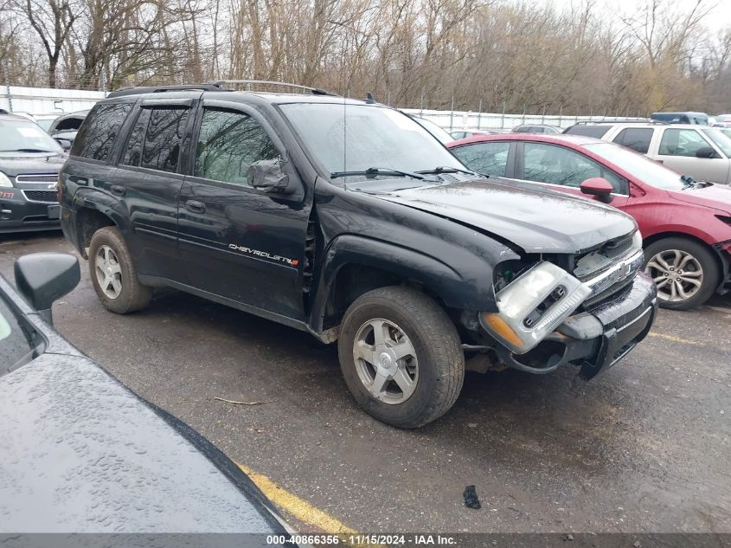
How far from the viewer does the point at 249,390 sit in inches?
150

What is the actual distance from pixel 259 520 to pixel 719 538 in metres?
2.19

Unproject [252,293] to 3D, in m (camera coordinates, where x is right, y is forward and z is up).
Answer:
(-0.78, 3.95, -0.13)

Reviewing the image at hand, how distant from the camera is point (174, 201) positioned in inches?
169

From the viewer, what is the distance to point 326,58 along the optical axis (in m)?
13.7

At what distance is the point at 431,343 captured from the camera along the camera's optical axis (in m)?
3.04

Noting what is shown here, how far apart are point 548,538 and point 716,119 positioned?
34341 millimetres

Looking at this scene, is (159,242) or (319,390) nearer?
(319,390)

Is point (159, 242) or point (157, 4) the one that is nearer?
point (159, 242)

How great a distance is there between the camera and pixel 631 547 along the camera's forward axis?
2449 mm

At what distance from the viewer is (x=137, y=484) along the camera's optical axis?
141 cm

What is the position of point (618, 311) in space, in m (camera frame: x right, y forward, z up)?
(1.44, 3.25, -0.21)

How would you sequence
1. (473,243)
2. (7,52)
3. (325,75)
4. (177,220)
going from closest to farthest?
1. (473,243)
2. (177,220)
3. (325,75)
4. (7,52)

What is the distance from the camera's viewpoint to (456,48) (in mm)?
35375

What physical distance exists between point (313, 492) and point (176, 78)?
80.0ft

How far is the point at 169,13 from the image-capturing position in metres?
22.9

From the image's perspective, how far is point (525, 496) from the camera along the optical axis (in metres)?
2.77

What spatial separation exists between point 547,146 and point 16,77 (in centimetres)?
2231

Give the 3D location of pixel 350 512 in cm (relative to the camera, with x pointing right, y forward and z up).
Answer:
(-7, 266, -111)

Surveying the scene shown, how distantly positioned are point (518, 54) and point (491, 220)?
136 feet

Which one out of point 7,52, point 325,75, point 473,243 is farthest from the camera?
point 7,52

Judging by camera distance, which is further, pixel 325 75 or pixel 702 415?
pixel 325 75

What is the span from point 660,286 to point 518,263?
3.41 metres
